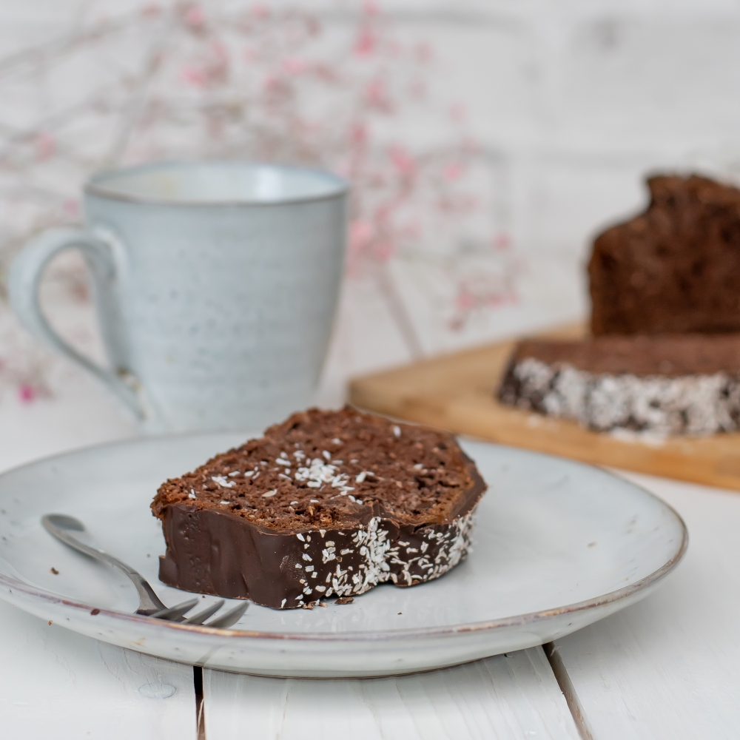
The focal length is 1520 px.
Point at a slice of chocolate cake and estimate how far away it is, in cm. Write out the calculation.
Pixel: (320, 510)
Edge pixels: (166, 537), (483, 484)
Size in the image = √((483 − 166)² + (537 − 484)²) = 321 px
Physical size ≈ 9.4 cm
Depth = focal length × physical size ÷ size in the image = 1520 × 9.4 ÷ 321 = 44.5 cm
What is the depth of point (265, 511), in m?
0.435
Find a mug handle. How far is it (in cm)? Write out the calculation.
Pixel: (32, 305)
Edge pixels: (38, 237), (138, 418)
Size in the image = √((138 − 38)² + (418 − 237)²) = 207 px
Physical size ≈ 7.6 cm
Depth = focal length × physical size ÷ size in the image = 1520 × 7.6 ÷ 207 = 55.8 cm
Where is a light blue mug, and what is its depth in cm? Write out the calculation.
Pixel: (204, 289)
Edge pixels: (12, 301), (340, 277)
Size in the image = √((340 − 12)² + (301 − 277)²) = 329 px
Physical size ≈ 12.4 cm
Depth = focal length × physical size ÷ size in the image = 1520 × 12.4 ÷ 329 = 57.3 cm
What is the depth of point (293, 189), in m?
0.630
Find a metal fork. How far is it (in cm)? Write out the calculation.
Pixel: (143, 589)
Edge pixels: (41, 519), (225, 627)
Size in the image = √((225 − 41)² + (627 − 519)²) = 213 px
Physical size ≈ 6.1 cm
Depth = focal length × physical size ÷ size in the image = 1520 × 6.1 ÷ 213 = 43.5 cm
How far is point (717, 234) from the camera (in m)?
0.688
